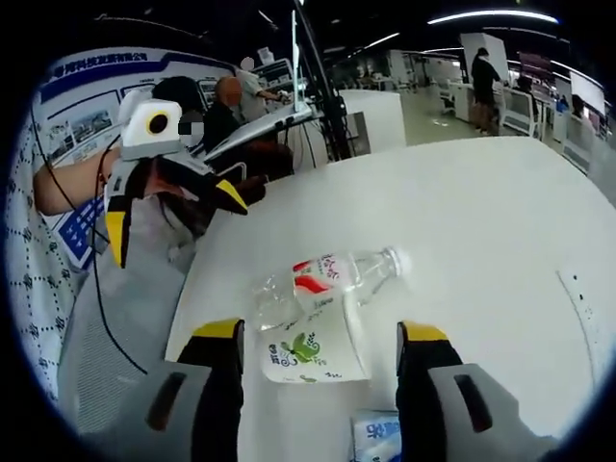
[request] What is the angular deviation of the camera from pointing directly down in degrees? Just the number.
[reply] 51
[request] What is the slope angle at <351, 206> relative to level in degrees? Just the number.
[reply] 0
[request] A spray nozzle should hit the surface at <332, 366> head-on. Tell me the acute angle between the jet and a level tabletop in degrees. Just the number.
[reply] 36
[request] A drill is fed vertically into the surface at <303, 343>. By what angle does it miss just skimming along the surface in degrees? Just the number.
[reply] 74
